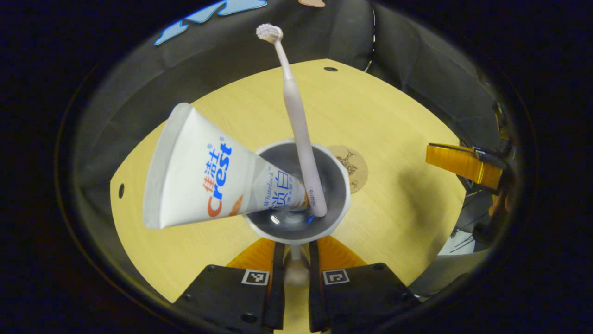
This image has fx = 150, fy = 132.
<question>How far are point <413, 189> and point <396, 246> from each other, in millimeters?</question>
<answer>~121 mm</answer>
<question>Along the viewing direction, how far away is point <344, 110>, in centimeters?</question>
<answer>~29.2 cm</answer>
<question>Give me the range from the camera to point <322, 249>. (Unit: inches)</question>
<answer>~3.8 in</answer>
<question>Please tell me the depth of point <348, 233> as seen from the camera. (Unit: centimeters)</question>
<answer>~18.3 cm</answer>
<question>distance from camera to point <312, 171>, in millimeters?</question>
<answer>~112 mm</answer>
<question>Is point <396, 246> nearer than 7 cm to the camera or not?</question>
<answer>nope</answer>
